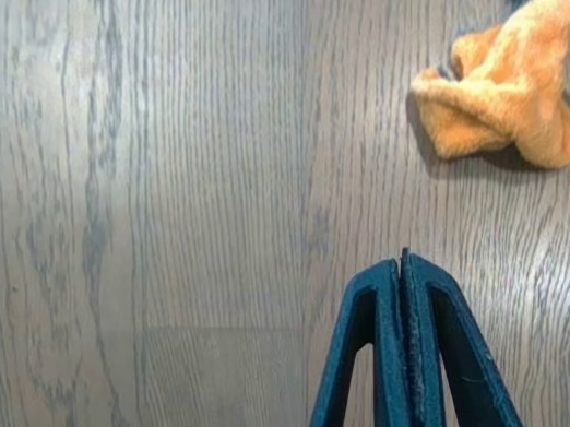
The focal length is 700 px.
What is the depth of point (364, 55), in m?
0.563
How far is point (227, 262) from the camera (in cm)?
56.2
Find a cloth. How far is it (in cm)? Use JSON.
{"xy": [500, 83], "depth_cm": 49.4}
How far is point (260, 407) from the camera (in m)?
0.557
